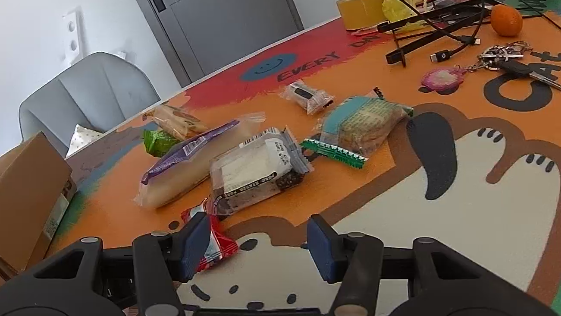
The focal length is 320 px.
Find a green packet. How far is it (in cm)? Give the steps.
Location: (158, 143)
Endpoints: (150, 153), (164, 130)
Span in the image = sqrt((164 - 150)^2 + (153 - 130)^2) = 27 px
True span ≈ 2.9 cm
Distance from the camera = focal length * true span / span in the image = 320 * 2.9 / 27 = 34.4 cm
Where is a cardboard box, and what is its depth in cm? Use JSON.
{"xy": [0, 228], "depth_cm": 23.4}
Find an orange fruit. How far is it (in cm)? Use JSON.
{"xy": [505, 20], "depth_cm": 26.4}
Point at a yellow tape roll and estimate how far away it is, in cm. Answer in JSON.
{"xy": [361, 10], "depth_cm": 45.9}
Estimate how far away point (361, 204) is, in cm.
19.2
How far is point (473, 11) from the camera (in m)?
0.363
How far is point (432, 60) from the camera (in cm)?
29.7
